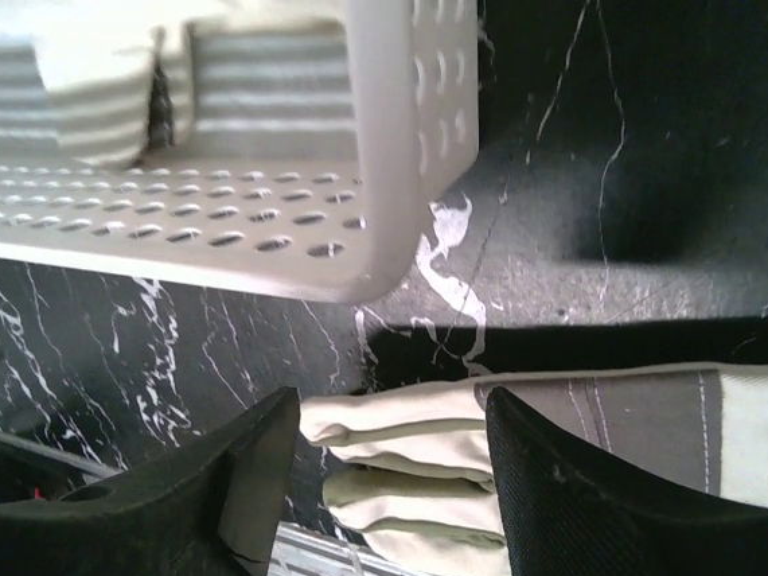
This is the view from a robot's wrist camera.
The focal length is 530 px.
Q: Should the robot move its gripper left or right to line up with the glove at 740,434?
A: Right
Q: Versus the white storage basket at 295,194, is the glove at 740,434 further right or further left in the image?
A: Right
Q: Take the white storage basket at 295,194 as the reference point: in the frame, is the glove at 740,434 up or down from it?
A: Down
